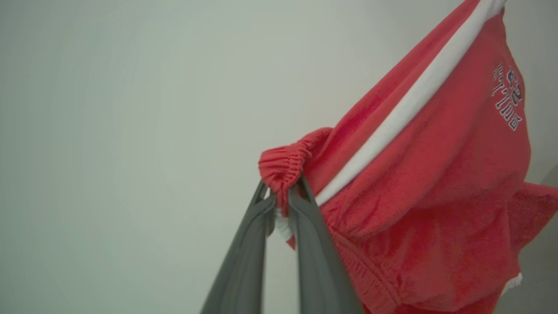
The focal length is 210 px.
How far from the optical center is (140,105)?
0.359 metres

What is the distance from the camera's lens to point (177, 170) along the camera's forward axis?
364 millimetres

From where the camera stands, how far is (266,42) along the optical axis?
1.311 ft

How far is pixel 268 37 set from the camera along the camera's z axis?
1.311 ft
